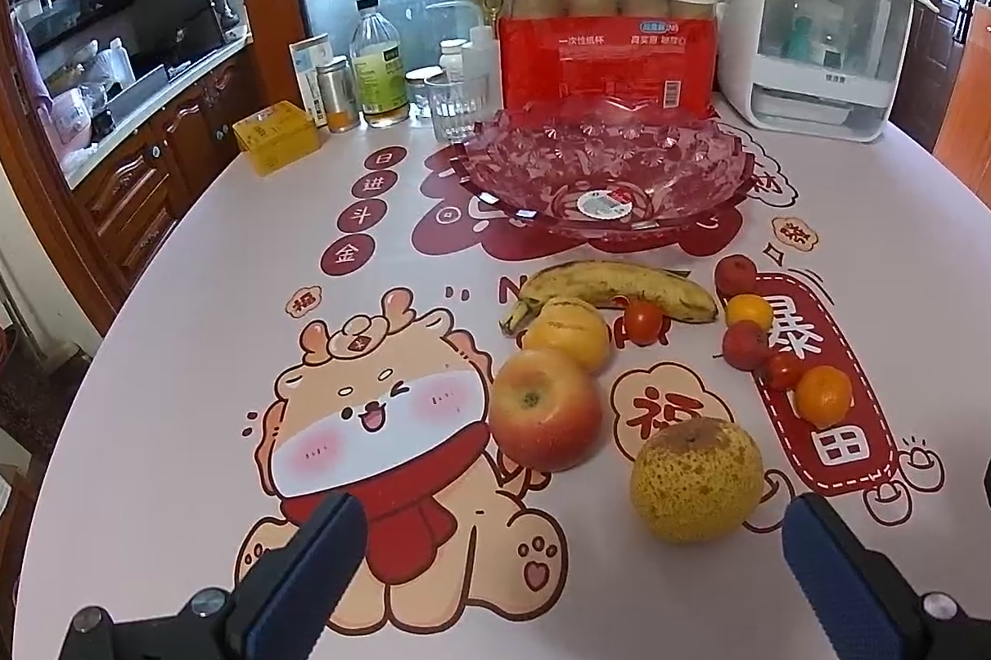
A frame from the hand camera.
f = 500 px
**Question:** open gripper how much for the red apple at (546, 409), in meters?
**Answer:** 0.064

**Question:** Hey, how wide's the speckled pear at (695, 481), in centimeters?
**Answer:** 7.0

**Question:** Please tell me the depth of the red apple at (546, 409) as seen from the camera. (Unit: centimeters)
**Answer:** 26.9

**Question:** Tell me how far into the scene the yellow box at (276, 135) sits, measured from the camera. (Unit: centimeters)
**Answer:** 56.4

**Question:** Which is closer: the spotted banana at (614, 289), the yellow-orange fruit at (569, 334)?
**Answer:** yellow-orange fruit

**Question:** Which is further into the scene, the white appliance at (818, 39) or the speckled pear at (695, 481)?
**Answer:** white appliance

